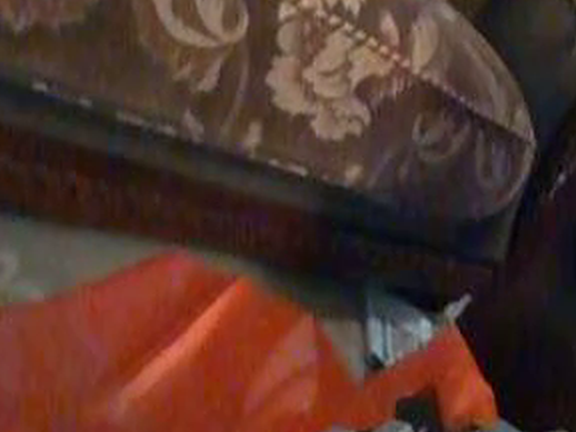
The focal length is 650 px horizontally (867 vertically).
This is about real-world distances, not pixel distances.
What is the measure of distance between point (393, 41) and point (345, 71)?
90mm

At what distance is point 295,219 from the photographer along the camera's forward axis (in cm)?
110.5

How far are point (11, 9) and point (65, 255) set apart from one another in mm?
387

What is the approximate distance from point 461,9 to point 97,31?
0.763 meters

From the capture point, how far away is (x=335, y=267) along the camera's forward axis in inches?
47.66

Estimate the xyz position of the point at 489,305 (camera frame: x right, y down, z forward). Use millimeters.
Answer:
(238, 79, 747)

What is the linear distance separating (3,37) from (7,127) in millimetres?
186

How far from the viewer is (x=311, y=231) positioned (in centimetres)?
113.6

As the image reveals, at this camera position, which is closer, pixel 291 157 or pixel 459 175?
pixel 291 157

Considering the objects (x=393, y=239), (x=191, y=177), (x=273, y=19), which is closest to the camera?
(x=273, y=19)

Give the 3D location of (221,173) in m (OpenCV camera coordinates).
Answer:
(-0.093, -0.048, 0.986)

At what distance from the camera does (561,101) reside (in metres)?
1.228

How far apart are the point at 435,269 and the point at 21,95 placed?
2.774 ft

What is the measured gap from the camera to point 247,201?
40.85 inches

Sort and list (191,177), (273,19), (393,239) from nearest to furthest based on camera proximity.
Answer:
(273,19), (191,177), (393,239)

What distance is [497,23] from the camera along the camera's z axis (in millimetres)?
1253

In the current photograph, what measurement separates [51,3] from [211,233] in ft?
1.400

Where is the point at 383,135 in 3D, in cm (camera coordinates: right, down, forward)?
(14.0, -8.8, 93.7)

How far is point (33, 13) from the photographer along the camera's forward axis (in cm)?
65.1

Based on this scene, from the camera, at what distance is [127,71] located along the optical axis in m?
0.716

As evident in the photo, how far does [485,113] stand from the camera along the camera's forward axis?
104.7cm

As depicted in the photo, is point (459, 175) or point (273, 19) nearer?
point (273, 19)
